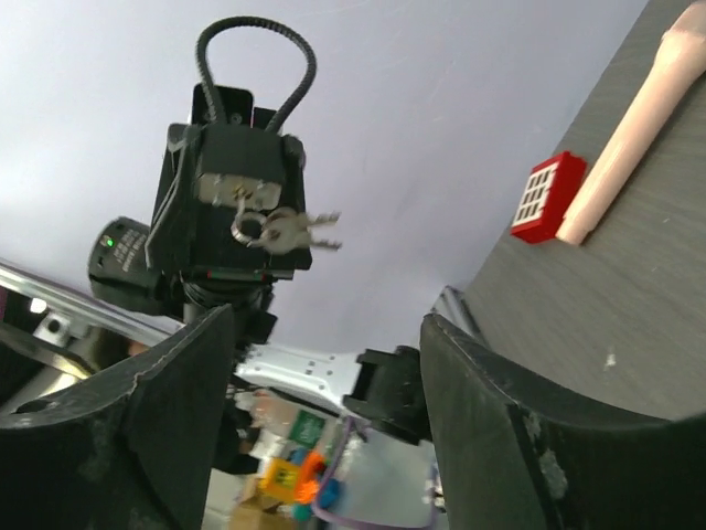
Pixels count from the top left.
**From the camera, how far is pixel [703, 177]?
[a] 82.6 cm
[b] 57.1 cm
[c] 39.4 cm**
[c]

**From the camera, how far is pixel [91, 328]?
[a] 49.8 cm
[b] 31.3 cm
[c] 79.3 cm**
[c]

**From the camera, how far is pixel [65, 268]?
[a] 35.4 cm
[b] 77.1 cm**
[b]

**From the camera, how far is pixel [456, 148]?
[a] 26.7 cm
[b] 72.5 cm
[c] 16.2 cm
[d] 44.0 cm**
[b]

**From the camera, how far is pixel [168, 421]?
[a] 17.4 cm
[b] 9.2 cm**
[b]

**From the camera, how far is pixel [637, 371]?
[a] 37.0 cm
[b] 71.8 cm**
[a]

